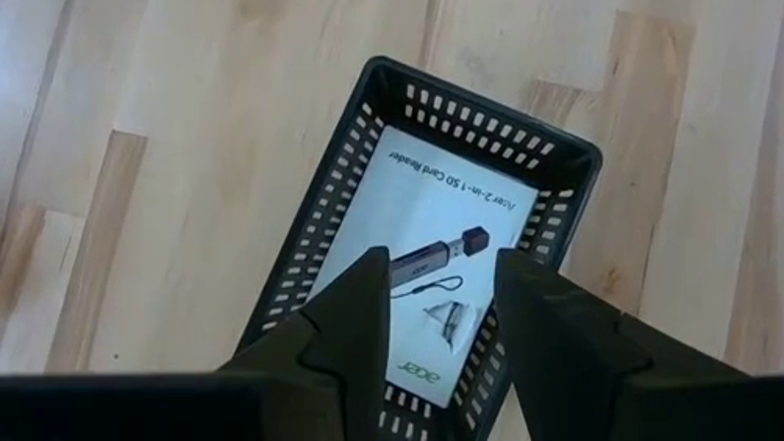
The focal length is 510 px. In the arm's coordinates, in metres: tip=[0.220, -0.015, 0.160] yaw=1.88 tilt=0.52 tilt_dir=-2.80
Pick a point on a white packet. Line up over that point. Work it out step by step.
White packet: pixel (438, 276)
Going straight down, the gripper lands at: (425, 268)
Offset right in the picture ≈ 0.006 m
Offset up in the picture ≈ -0.003 m
Picture right, in the arm's axes = (cos(yaw), sin(yaw)) = (cos(1.88), sin(1.88)) = (-0.304, 0.953)
Picture up, in the arm's axes = (-sin(yaw), cos(yaw)) = (-0.953, -0.304)
Move = offset right × picture right + offset up × picture up = 0.006 × (-0.304, 0.953) + (-0.003) × (-0.953, -0.304) = (0.001, 0.007) m
New position = tip + move = (0.220, -0.015) + (0.001, 0.007) = (0.221, -0.008) m
Distance to move = √(0.001² + 0.007²) = 0.007 m
Lined up already (within 0.02 m)? 0.007 < 0.02, so yes
